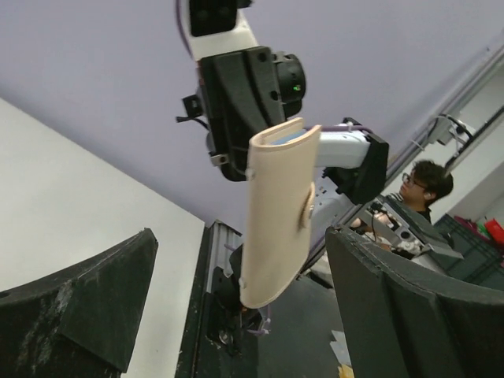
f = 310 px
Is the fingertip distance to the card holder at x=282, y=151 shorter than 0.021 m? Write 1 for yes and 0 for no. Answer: 0
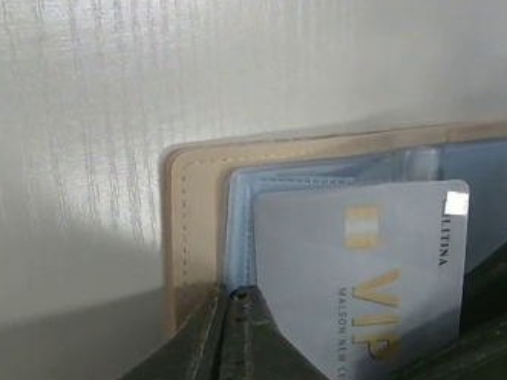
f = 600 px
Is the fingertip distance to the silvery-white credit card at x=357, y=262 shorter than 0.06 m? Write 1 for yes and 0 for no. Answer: 1
